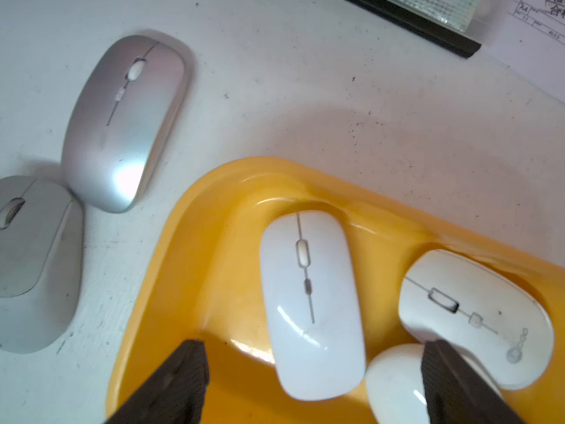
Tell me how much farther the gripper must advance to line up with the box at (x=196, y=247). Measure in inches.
3.2 inches.
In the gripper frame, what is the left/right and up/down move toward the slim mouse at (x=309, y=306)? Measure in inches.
Left: 0.3 inches and down: 1.9 inches.
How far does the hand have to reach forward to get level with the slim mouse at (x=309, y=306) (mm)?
67 millimetres.
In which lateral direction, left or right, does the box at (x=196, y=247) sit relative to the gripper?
Left.
